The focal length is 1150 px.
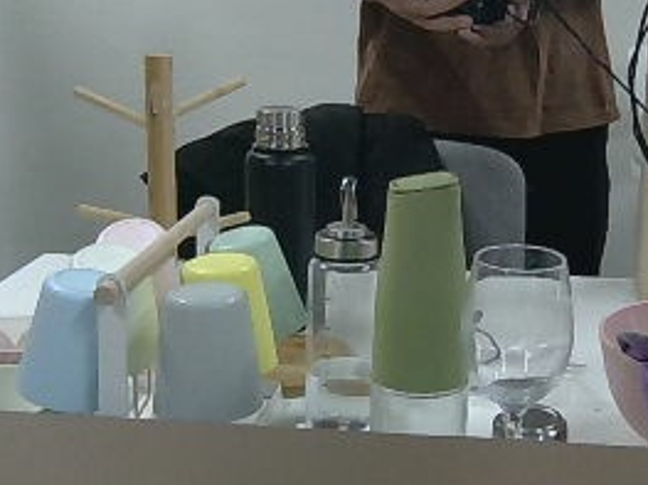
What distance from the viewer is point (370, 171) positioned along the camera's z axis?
1457 millimetres

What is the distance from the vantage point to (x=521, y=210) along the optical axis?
58.38 inches

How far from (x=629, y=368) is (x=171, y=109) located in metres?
0.467

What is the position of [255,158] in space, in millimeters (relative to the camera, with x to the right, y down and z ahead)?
(-67, -83, 1143)

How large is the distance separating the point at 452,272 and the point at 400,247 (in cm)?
3.9

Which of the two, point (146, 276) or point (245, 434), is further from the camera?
point (146, 276)

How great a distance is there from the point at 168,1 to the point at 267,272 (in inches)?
71.17

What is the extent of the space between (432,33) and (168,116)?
699 millimetres

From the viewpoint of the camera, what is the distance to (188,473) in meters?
0.655

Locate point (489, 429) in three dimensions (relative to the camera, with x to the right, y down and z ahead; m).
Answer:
(0.120, 0.137, 0.831)

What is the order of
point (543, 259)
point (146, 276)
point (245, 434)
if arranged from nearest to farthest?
point (245, 434)
point (543, 259)
point (146, 276)

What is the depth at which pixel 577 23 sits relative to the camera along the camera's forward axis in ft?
5.371

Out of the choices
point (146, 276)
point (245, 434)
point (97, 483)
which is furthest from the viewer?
point (146, 276)

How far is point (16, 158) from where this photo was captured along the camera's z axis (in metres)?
2.731

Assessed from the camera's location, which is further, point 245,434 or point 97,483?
point 245,434

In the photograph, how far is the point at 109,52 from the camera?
2649mm

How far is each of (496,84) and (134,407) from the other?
3.152 feet

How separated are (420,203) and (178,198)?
2.198 feet

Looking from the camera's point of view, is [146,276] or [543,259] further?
[146,276]

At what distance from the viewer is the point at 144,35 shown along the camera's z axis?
8.632 feet

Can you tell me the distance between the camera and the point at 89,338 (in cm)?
78.7

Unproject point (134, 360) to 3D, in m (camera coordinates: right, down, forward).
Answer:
(-0.135, 0.085, 0.845)

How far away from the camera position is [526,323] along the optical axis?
729mm
